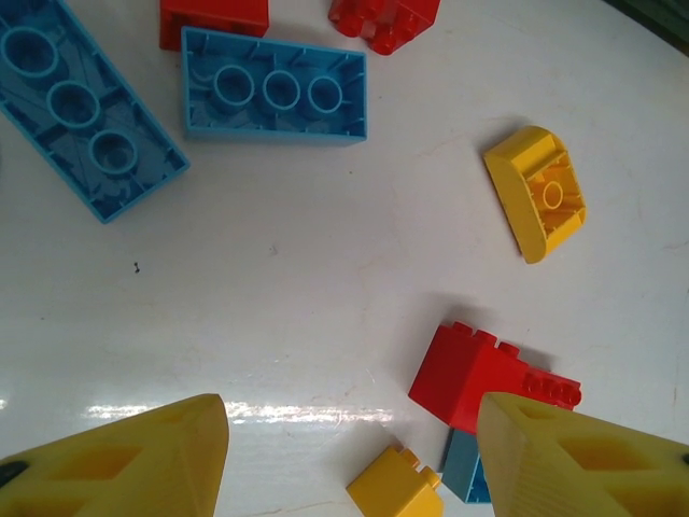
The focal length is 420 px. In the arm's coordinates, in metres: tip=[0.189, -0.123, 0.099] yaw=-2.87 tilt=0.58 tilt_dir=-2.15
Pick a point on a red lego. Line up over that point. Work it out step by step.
Red lego: at (389, 24)
Where the gripper would land: (256, 331)
Gap right in the picture ≈ 0.049 m
Gap up in the picture ≈ 0.119 m
Picture right, in the arm's axes = (cos(yaw), sin(yaw)) = (cos(-2.87), sin(-2.87)) = (-0.963, -0.268)
Picture up, in the arm's axes = (-sin(yaw), cos(yaw)) = (0.268, -0.963)
Move = gap right · picture right + gap up · picture up = 0.049 · (-0.963, -0.268) + 0.119 · (0.268, -0.963) = (-0.015, -0.128) m
Goal = tip + move = (0.189, -0.123) + (-0.015, -0.128) = (0.174, -0.251) m
Length of the move = √((-0.015)² + (-0.128)²) = 0.129 m
Lined up to begin with (within 0.02 m)? 0.129 ≥ 0.02, so no
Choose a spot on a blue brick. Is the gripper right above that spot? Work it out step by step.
Blue brick: at (66, 96)
Where the gripper would land: (256, 331)
Gap right in the picture ≈ -0.059 m
Gap up in the picture ≈ 0.081 m
Picture right, in the arm's axes = (cos(yaw), sin(yaw)) = (cos(-2.87), sin(-2.87)) = (-0.963, -0.268)
Picture up, in the arm's axes = (-sin(yaw), cos(yaw)) = (0.268, -0.963)
Move = gap right · picture right + gap up · picture up = -0.059 · (-0.963, -0.268) + 0.081 · (0.268, -0.963) = (0.079, -0.062) m
Goal = tip + move = (0.189, -0.123) + (0.079, -0.062) = (0.268, -0.185) m
Length of the move = √(0.079² + (-0.062)²) = 0.100 m
Lined up (within 0.02 m)? 0.100 ≥ 0.02, so no
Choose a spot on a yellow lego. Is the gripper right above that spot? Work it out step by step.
Yellow lego: at (530, 166)
Where the gripper would land: (256, 331)
Gap right in the picture ≈ 0.126 m
Gap up in the picture ≈ 0.069 m
Picture right, in the arm's axes = (cos(yaw), sin(yaw)) = (cos(-2.87), sin(-2.87)) = (-0.963, -0.268)
Picture up, in the arm's axes = (-sin(yaw), cos(yaw)) = (0.268, -0.963)
Move = gap right · picture right + gap up · picture up = 0.126 · (-0.963, -0.268) + 0.069 · (0.268, -0.963) = (-0.103, -0.100) m
Goal = tip + move = (0.189, -0.123) + (-0.103, -0.100) = (0.086, -0.223) m
Length of the move = √((-0.103)² + (-0.100)²) = 0.144 m
Lined up (within 0.02 m)? 0.144 ≥ 0.02, so no
